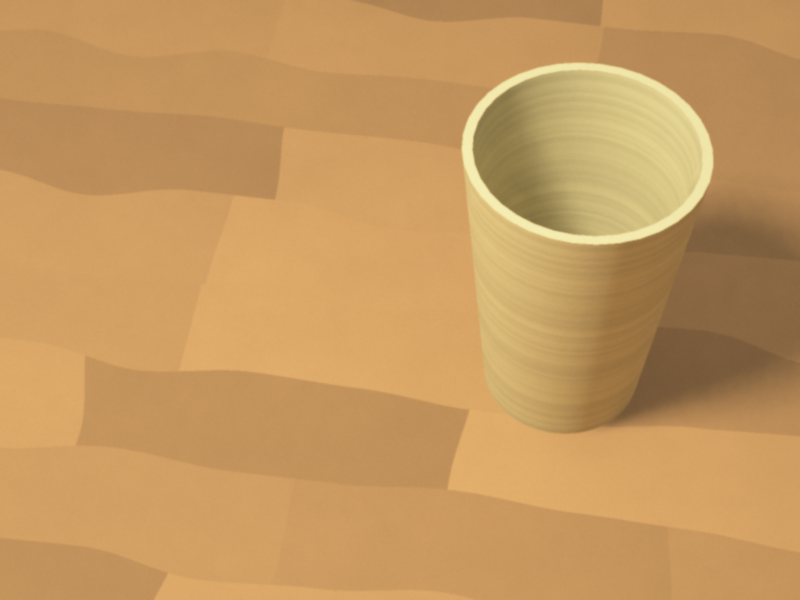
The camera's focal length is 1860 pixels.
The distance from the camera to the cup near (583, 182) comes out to 0.60 meters.
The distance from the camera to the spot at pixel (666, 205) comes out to 0.58 meters.
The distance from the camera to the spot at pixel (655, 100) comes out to 0.57 meters.
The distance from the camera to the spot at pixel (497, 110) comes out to 0.57 meters.
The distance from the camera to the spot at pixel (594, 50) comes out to 0.73 meters.
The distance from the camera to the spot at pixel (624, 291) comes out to 0.55 meters.
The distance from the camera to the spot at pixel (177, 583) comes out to 0.58 meters.
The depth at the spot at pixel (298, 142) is 0.70 meters.
